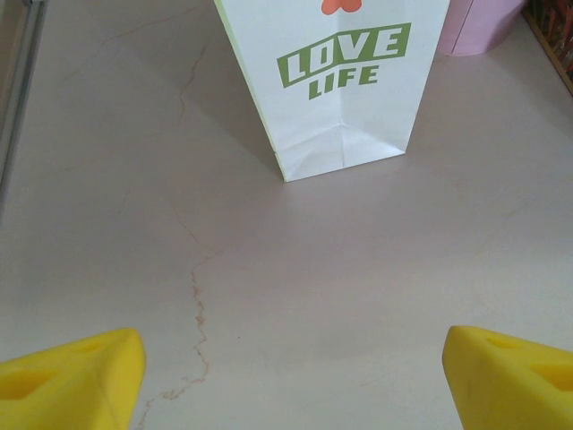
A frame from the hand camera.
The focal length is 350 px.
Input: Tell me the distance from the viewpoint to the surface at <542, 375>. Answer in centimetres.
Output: The surface at <542, 375> sits about 6.9 centimetres away.
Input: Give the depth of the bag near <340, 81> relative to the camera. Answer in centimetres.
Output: 21.9 centimetres.
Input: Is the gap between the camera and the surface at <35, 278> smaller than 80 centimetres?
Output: yes
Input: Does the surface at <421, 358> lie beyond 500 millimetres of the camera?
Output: no
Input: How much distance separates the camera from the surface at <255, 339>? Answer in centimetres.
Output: The depth is 27.0 centimetres.
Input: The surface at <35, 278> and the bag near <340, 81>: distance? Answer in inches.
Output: About 12.1 inches.
